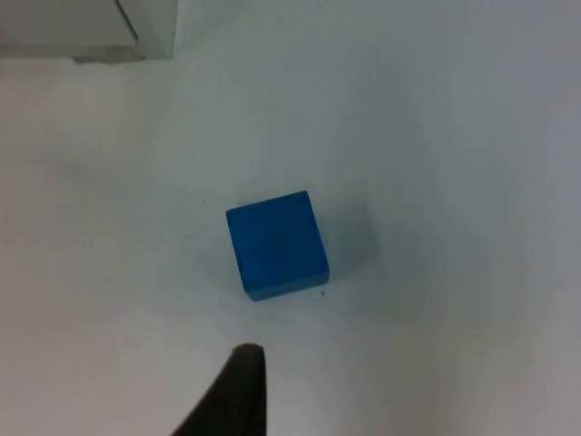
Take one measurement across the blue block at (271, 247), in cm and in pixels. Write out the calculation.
True size ≈ 4.9 cm
Edge pixels: (235, 257), (320, 235)
Apparent size = √((320 - 235)² + (257 - 235)²) = 88 px
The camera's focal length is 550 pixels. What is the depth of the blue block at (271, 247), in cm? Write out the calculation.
Distance = focal length · true size / apparent size = 550 · 4.9 / 88 = 30.6 cm
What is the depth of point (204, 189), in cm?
37.0
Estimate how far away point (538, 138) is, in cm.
36.5
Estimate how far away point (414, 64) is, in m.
0.38
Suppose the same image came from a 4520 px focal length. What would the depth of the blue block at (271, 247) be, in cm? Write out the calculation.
Distance = focal length · true size / apparent size = 4520 · 4.9 / 88 = 251.7 cm
